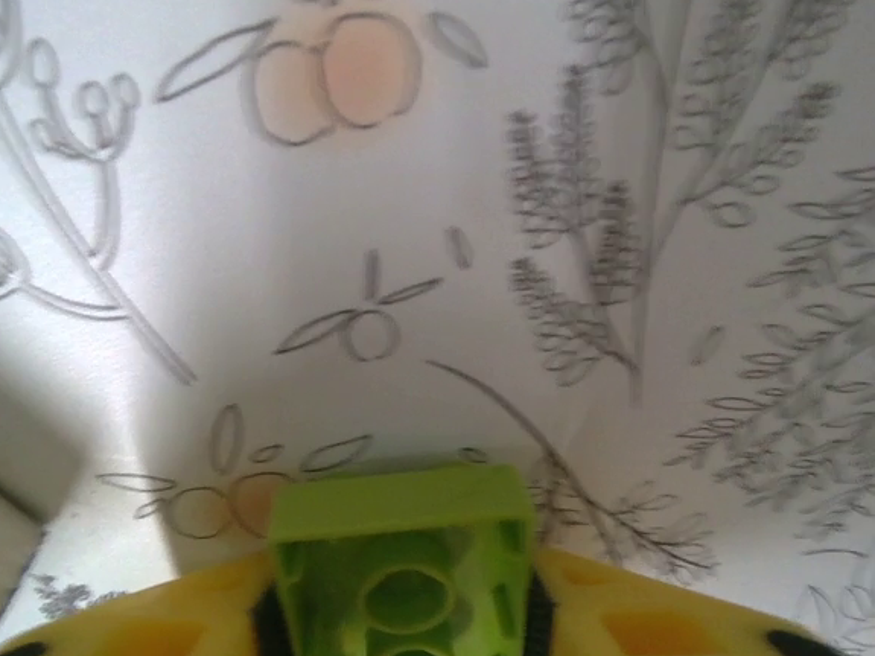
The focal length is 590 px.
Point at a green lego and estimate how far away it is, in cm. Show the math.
Location: (404, 568)
Opposite edges: (280, 593), (525, 593)
Apparent size = 525 - 280 = 245 px
Physical size ~ 3.1 cm
Distance = focal length * physical size / apparent size = 590 * 3.1 / 245 = 7.5 cm
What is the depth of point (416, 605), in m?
0.078
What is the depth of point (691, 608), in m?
0.068
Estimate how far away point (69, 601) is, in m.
0.090
